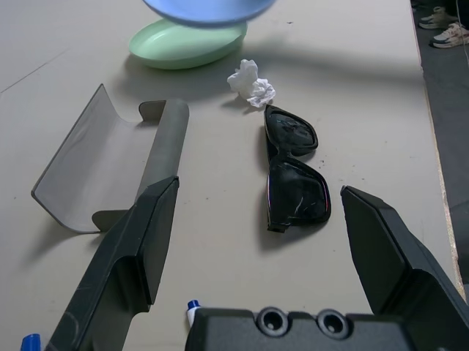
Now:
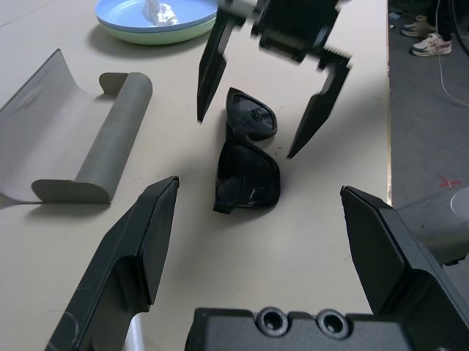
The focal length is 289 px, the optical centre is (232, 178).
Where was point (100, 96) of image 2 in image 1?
[140, 123]
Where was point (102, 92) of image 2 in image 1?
[141, 119]
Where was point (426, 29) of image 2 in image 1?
[445, 20]
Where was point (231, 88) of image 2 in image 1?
[267, 106]
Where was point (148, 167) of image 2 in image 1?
[195, 190]
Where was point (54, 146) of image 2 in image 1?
[105, 176]
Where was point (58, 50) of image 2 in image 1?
[102, 85]
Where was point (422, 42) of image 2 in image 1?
[443, 34]
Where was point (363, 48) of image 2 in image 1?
[393, 51]
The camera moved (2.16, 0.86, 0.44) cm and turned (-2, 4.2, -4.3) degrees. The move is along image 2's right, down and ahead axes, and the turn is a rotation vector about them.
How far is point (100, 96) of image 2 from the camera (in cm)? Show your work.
Match in image 1: (140, 123)
Lens distortion: small
Without the rotation = (140, 123) rotated by (2, -4.2, 4.3) degrees = (120, 103)
Parallax in x = 120 - 100 = 20 px
Pixels from centre = 120 - 232 = -112 px
Depth = (focal length × move right - pixels from centre × move ahead) / parallax = (289 × 2.16 - (-112) × 0.44) / 20 = (624.24 - (-49.28)) / 20 = 673.52 / 20 = 33.7 cm
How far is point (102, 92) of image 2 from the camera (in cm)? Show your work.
Match in image 1: (141, 119)
Lens distortion: small
Without the rotation = (141, 119) rotated by (2, -4.2, 4.3) degrees = (122, 99)
Parallax in x = 122 - 102 = 20 px
Pixels from centre = 122 - 232 = -110 px
Depth = (focal length × move right - pixels from centre × move ahead) / parallax = (289 × 2.16 - (-110) × 0.44) / 20 = (624.24 - (-48.4)) / 20 = 672.64 / 20 = 33.6 cm
